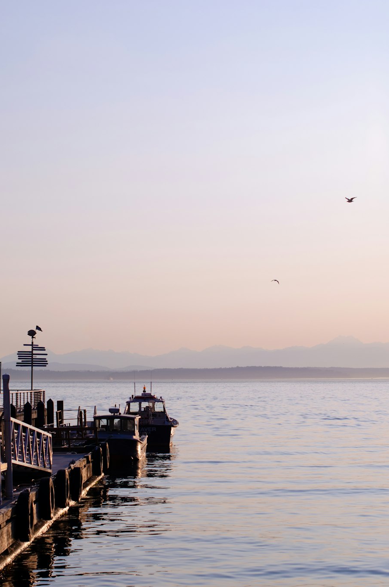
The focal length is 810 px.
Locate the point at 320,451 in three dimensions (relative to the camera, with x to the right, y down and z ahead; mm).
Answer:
(8327, 10517, 53346)

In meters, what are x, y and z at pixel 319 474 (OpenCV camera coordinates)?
(6.30, 9.11, 40.47)

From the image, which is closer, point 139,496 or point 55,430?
point 139,496

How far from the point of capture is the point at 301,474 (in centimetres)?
4043

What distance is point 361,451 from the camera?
53.6 m

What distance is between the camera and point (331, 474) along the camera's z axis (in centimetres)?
4051

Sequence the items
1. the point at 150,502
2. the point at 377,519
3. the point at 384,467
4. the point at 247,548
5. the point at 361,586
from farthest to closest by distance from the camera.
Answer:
the point at 384,467 → the point at 150,502 → the point at 377,519 → the point at 247,548 → the point at 361,586

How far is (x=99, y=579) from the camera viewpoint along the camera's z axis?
62.4 ft

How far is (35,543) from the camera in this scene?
75.5 ft

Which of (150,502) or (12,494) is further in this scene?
(150,502)

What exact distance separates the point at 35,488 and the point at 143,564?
22.4ft

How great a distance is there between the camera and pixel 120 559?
2111cm

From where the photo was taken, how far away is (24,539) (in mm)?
21729

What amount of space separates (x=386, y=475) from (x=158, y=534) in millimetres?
18635

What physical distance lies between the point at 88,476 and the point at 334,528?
15.0 metres

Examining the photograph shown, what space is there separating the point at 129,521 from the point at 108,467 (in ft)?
56.2

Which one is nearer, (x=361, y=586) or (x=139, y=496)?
(x=361, y=586)

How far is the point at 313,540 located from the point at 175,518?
230 inches

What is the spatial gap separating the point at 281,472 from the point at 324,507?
1181 centimetres

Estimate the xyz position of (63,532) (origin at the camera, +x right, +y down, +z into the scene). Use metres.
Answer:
(-4.11, 7.52, 25.16)

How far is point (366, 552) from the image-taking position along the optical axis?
72.3 feet

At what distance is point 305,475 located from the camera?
39870 millimetres

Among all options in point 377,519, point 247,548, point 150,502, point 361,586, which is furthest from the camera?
point 150,502
